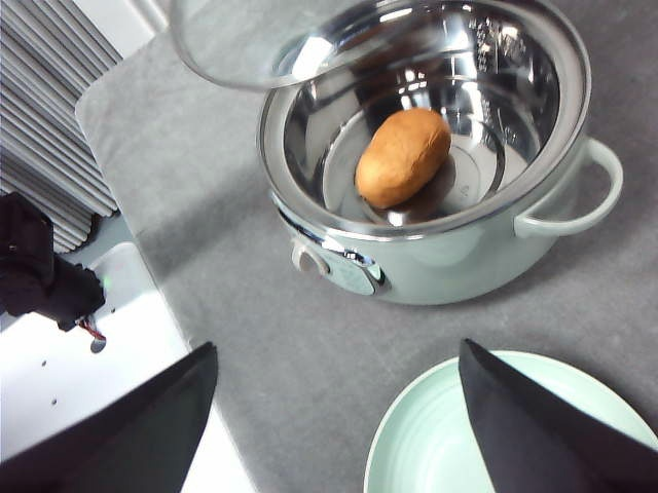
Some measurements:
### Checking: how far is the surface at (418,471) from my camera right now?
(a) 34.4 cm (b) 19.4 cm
(a) 34.4 cm

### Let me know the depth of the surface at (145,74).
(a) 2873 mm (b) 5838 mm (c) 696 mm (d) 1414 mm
(c) 696 mm

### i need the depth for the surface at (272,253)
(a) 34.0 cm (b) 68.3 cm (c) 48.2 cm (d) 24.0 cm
(c) 48.2 cm

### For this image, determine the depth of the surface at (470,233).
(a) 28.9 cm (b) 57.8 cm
(a) 28.9 cm

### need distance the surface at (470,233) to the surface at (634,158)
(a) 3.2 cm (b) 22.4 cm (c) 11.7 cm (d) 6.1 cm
(b) 22.4 cm

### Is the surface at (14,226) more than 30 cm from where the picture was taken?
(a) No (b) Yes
(b) Yes

